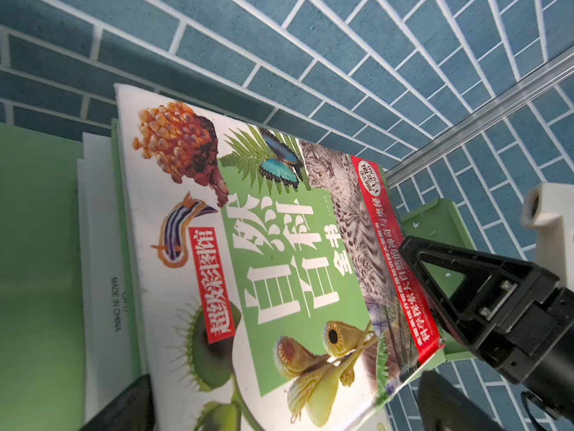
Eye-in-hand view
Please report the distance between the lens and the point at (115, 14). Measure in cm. 24.8 cm
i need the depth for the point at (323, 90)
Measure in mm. 400 mm
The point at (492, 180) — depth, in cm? 57.0 cm
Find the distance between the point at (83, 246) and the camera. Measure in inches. 5.6 in
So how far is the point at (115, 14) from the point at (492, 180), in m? 0.677 m
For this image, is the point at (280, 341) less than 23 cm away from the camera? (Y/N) Y
